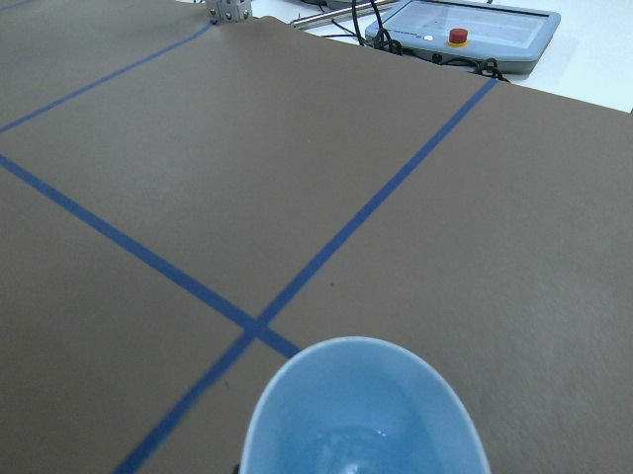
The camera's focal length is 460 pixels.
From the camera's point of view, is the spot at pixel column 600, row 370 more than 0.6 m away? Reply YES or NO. NO
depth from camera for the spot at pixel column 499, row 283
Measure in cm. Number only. 31.1
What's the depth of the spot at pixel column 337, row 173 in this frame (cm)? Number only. 40.5
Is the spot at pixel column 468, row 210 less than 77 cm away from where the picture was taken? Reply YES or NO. YES
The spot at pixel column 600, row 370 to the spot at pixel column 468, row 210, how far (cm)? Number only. 14.7
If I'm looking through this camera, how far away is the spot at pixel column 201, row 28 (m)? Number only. 0.665
